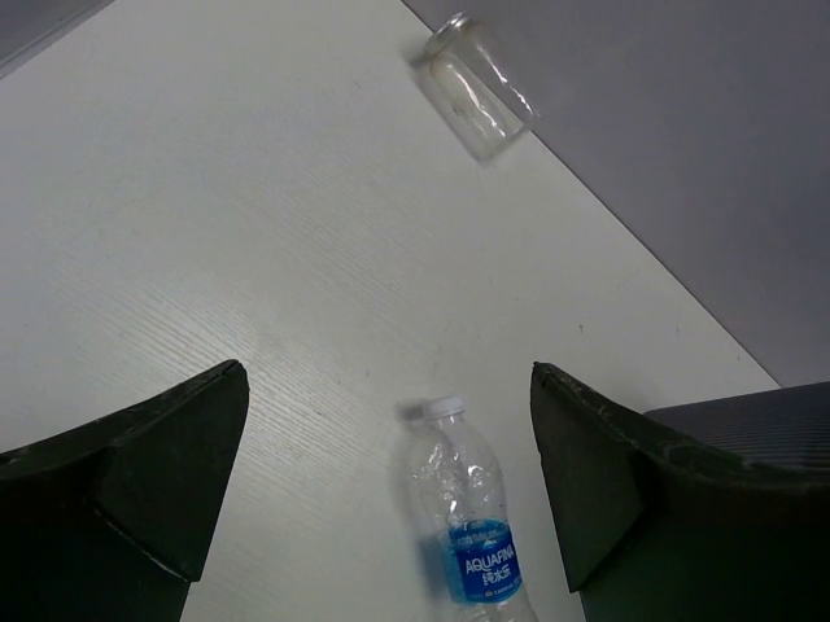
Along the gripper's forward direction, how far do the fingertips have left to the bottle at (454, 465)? 3.2 in.
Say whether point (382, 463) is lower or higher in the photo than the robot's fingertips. Lower.
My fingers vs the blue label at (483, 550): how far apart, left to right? Right by 2.4 in.
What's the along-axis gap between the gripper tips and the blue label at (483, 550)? 0.8 in.
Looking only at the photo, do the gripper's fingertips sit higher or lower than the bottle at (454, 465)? Higher.
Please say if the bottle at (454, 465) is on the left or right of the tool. Right.
